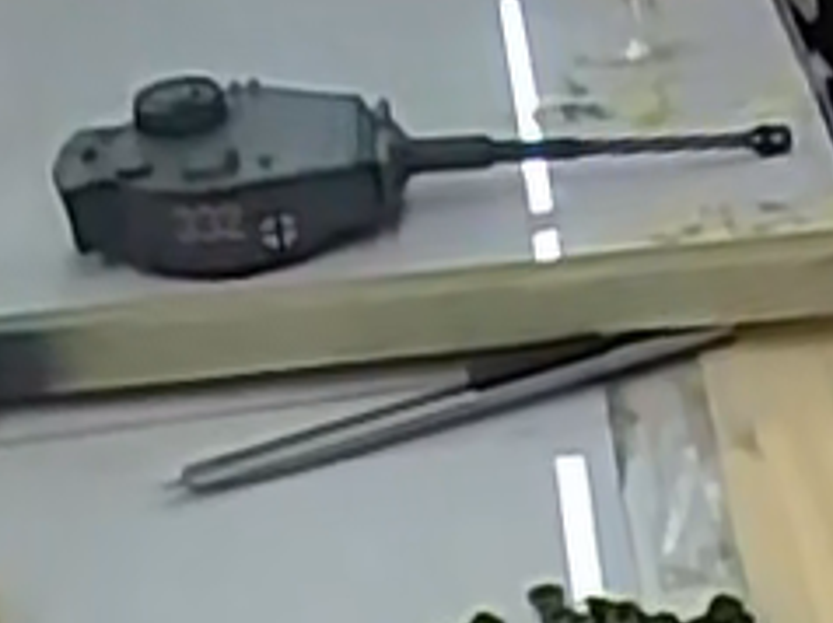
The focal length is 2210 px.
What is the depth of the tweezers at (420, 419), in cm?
50.1
